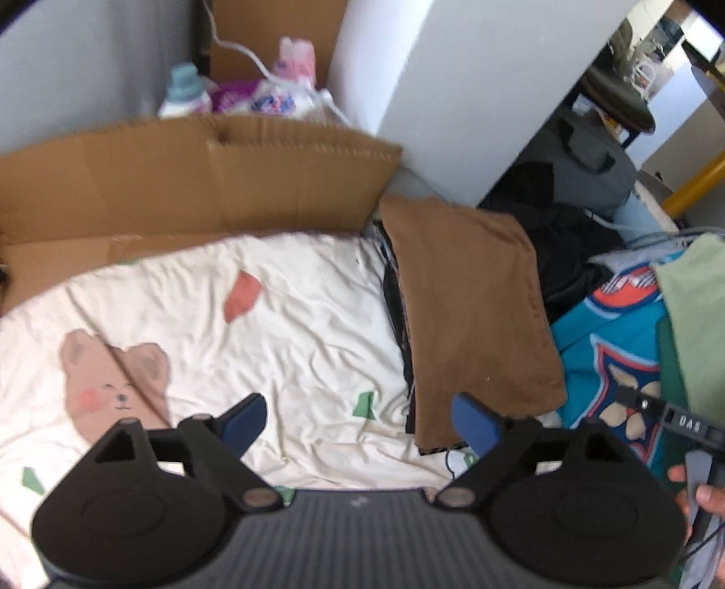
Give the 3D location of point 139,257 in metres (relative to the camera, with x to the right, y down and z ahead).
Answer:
(-0.374, -0.101, 0.469)

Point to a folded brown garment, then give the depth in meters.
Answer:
[472, 316], 0.424 meters

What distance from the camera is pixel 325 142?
383 millimetres

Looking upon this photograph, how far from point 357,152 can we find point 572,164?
1.936ft

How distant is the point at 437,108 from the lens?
0.357 meters

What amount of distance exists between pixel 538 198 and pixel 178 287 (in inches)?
29.11

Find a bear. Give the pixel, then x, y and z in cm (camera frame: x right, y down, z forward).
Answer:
(113, 381), at (-35.2, 9.2, 37.3)

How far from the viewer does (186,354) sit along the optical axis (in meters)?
0.427

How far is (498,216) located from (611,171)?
0.451 metres

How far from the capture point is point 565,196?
0.684 meters

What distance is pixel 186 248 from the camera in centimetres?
49.6

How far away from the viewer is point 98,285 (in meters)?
0.415

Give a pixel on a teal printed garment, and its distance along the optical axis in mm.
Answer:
[607,343], 399 mm

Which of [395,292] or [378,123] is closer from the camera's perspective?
[378,123]

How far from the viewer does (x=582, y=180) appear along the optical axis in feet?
2.088

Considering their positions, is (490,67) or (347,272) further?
(347,272)

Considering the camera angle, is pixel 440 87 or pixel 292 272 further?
pixel 292 272

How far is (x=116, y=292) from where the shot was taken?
42.3 centimetres

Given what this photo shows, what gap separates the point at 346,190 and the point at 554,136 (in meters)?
0.541

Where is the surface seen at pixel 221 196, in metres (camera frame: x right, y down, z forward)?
(-0.200, -0.174, 0.430)

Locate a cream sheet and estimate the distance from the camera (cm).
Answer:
(281, 325), 47.8 cm
